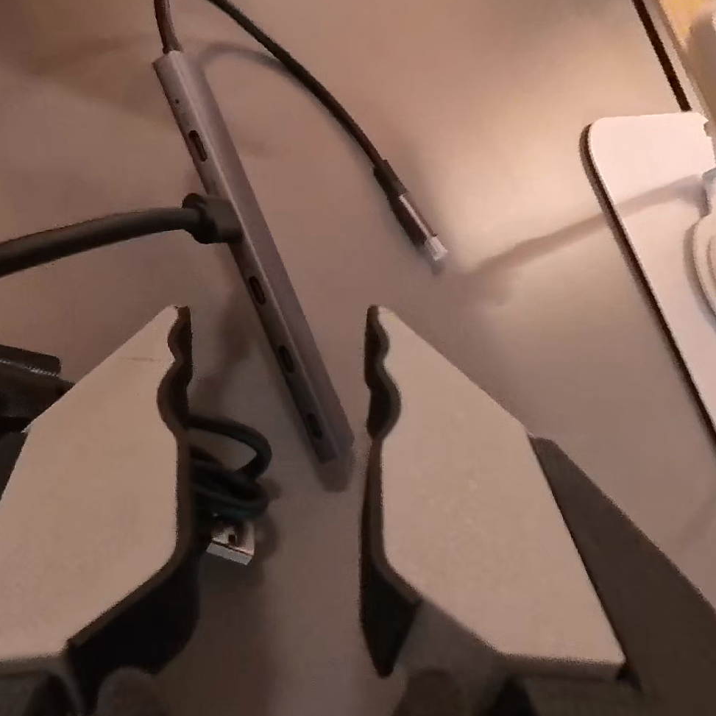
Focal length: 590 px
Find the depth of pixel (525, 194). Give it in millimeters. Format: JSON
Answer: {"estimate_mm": 299}
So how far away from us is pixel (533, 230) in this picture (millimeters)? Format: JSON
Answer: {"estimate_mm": 295}
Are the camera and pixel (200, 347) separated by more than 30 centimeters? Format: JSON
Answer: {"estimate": false}
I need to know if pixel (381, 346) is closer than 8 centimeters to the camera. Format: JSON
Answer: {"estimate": false}
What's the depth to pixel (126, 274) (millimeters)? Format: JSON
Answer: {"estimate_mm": 170}
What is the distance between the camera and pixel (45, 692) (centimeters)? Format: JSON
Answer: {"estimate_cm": 5.6}
